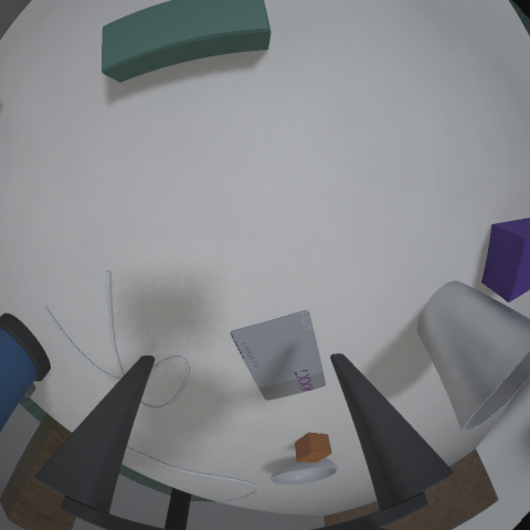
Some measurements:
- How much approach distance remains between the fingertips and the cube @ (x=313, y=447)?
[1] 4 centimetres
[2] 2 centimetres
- [2] 2 centimetres
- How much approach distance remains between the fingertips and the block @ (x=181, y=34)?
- 2 centimetres
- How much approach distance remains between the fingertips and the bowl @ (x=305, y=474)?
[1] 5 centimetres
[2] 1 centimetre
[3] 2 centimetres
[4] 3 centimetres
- [4] 3 centimetres
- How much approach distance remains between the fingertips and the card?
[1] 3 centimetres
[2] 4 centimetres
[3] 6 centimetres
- [2] 4 centimetres
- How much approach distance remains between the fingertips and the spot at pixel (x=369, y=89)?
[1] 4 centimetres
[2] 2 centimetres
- [1] 4 centimetres
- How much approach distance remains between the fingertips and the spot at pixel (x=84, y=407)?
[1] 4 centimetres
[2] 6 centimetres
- [2] 6 centimetres
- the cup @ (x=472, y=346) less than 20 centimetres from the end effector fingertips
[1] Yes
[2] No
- [1] Yes
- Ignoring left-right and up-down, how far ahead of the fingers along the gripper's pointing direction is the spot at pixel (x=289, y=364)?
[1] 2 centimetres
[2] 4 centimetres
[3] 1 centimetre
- [2] 4 centimetres
